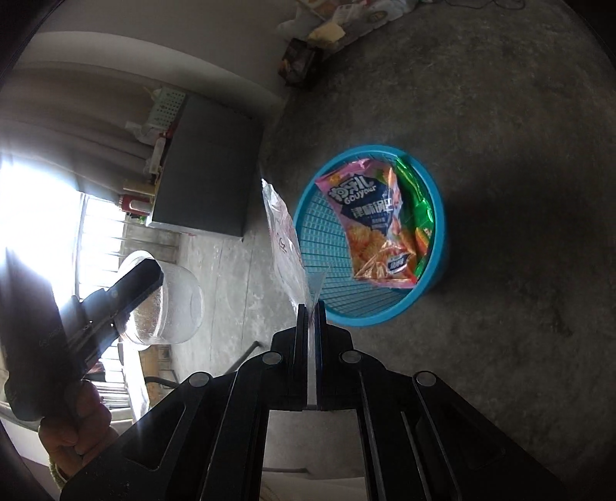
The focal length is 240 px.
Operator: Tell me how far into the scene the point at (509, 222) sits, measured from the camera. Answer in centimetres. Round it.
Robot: 32
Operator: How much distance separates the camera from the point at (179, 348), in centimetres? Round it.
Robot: 173
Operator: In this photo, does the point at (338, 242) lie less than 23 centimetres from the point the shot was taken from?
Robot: no
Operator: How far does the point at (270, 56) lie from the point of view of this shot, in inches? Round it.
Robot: 32
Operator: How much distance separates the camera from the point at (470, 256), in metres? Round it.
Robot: 0.37
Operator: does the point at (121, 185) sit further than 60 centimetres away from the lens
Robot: yes
